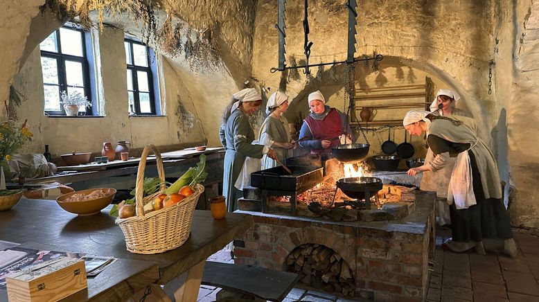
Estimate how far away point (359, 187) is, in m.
3.02
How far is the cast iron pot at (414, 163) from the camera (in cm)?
591.2
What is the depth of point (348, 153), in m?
3.49
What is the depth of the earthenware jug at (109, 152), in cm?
534.8
